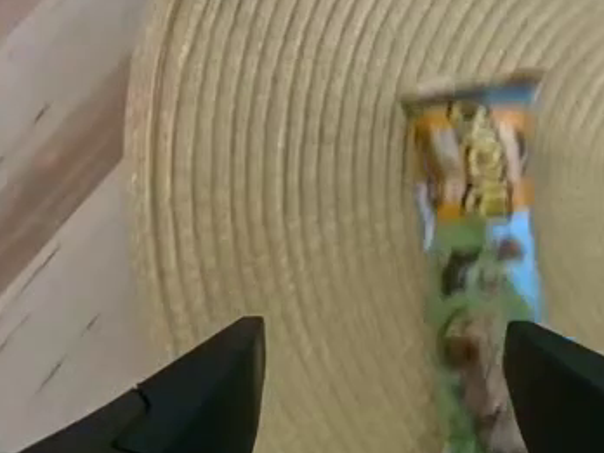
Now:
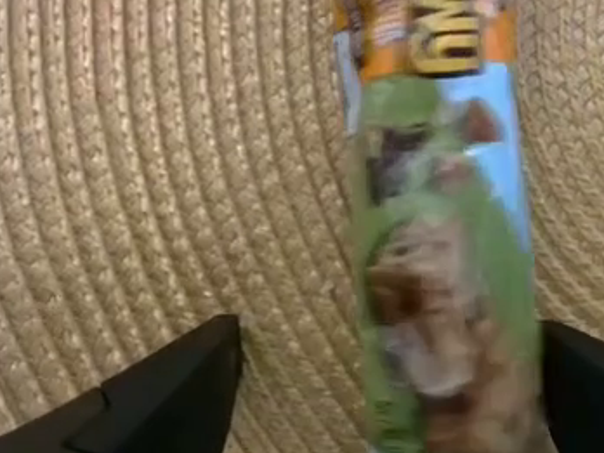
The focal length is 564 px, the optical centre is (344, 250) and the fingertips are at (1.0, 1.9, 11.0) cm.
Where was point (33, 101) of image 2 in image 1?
[224, 221]
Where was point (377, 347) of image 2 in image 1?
[448, 383]
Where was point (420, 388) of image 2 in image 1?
[475, 408]
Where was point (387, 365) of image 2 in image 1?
[456, 394]
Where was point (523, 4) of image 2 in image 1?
[536, 169]
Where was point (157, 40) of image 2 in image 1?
[304, 181]
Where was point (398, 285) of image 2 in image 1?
[462, 345]
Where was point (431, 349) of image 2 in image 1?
[482, 385]
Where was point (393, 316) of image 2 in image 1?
[460, 364]
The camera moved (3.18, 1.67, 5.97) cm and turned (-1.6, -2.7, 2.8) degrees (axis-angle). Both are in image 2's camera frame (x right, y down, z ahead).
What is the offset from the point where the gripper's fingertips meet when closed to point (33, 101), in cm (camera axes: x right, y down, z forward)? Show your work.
Match in image 1: (224, 221)
Lens distortion: small
With the camera's turn undone = (224, 221) rotated by (1.6, 2.7, -2.8) degrees = (250, 211)
Parallax in x = 250 − 33 = 217 px
Pixels from centre = 250 − 344 = -94 px
Depth = (focal length × move right − pixels from centre × move ahead) ÷ parallax = (564 × 3.18 − (-94) × 5.97) ÷ 217 = (1793.52 − (-561.18)) ÷ 217 = 2354.7 ÷ 217 = 10.9 cm
Right of the camera = (x − centre x) × depth ÷ focal length = (33 − 344) × 10.9 ÷ 564 = -6.0 cm
Down from the camera = (y − centre y) × depth ÷ focal length = (101 − 250) × 10.9 ÷ 564 = -2.9 cm
Offset = (right, down, depth) − fingertips = (-6.0, -2.9, 10.9) − (1.0, 1.9, 11.0) = (-7.0, -4.8, -0.1) cm
Would closing now pinch that exact spot? no
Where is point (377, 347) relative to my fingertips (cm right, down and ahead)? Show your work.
Match in image 1: (448, 383)
Lens distortion: small
With the camera's turn undone = (448, 383) rotated by (1.6, 2.7, -2.8) degrees = (481, 362)
Parallax in x = 481 − 377 = 104 px
Pixels from centre = 481 − 344 = 137 px
Depth = (focal length × move right − pixels from centre × move ahead) ÷ parallax = (564 × 3.18 − 137 × 5.97) ÷ 104 = (1793.52 − 817.89) ÷ 104 = 975.63 ÷ 104 = 9.4 cm
Right of the camera = (x − centre x) × depth ÷ focal length = (377 − 344) × 9.4 ÷ 564 = 0.5 cm
Down from the camera = (y − centre y) × depth ÷ focal length = (347 − 250) × 9.4 ÷ 564 = 1.6 cm
Offset = (right, down, depth) − fingertips = (0.5, 1.6, 9.4) − (1.0, 1.9, 11.0) = (-0.5, -0.3, -1.6) cm
Would closing now pinch that exact spot? yes
